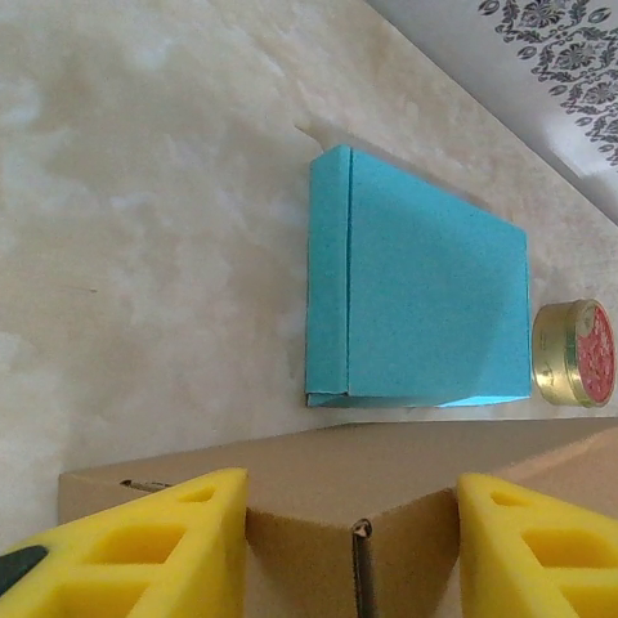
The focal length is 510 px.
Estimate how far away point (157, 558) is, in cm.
7.3
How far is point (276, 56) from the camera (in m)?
0.272
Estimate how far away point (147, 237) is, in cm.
21.3
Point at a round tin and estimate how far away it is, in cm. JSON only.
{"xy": [572, 337], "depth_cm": 42.9}
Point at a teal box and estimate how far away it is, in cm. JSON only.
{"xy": [417, 276], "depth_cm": 29.1}
